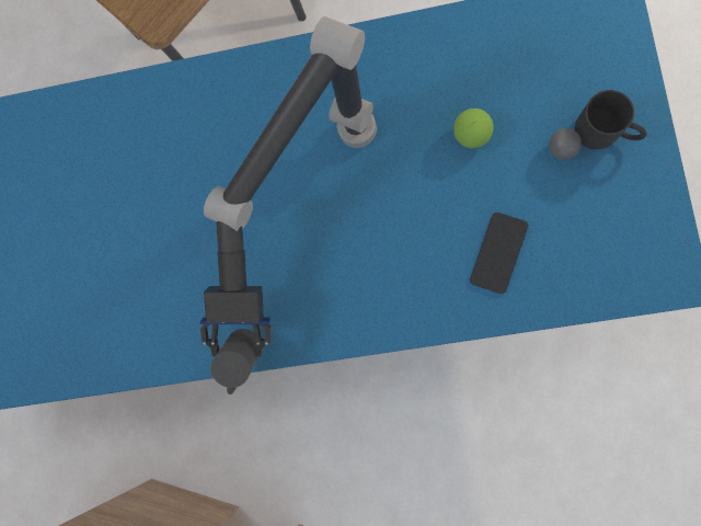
Work out how far the phone near column 498, row 252 is from the camera's viewpoint.

45.1 in

Estimate depth: the mug near column 607, row 118.

45.4 in

What distance separates the ball near column 564, row 144 from the camera?

43.6 in

What's the z-distance of the surface at column 202, row 436 from the camera?

72.3 in

What's the camera depth reading for the surface at column 615, row 135?

42.2 in

What depth does the camera see the surface at column 665, row 354 at?

66.7 in

